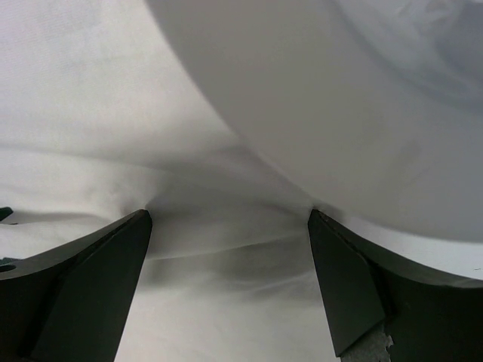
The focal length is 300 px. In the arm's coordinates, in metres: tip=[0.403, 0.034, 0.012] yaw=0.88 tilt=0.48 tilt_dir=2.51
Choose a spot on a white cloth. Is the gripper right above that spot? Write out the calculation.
White cloth: at (109, 133)
Where the gripper would land: (229, 218)
Offset right in the image ≈ -0.053 m
Offset up in the image ≈ 0.043 m
Image right, in the arm's axes = (cos(yaw), sin(yaw)) = (cos(0.88), sin(0.88)) = (0.637, 0.771)
Image up, in the arm's axes = (-sin(yaw), cos(yaw)) = (-0.771, 0.637)
Move = offset right · image right + offset up · image up = -0.053 · (0.637, 0.771) + 0.043 · (-0.771, 0.637) = (-0.067, -0.013) m
Goal = tip + move = (0.403, 0.034) + (-0.067, -0.013) = (0.336, 0.021) m
Length of the move = √((-0.067)² + (-0.013)²) = 0.068 m
Lined up (within 0.02 m)? 0.068 ≥ 0.02, so no
